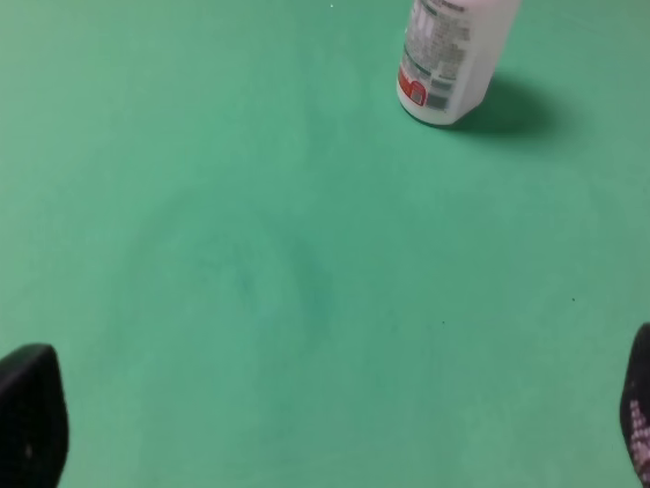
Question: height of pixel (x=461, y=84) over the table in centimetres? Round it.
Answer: 4

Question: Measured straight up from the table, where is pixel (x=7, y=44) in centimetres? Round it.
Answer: 0

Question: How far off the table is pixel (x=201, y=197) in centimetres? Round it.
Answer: 0

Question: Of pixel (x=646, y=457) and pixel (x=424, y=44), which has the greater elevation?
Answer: pixel (x=646, y=457)

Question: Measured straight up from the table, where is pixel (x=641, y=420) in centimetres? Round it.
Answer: 25

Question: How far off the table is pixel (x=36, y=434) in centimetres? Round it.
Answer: 25

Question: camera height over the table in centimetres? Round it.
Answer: 35

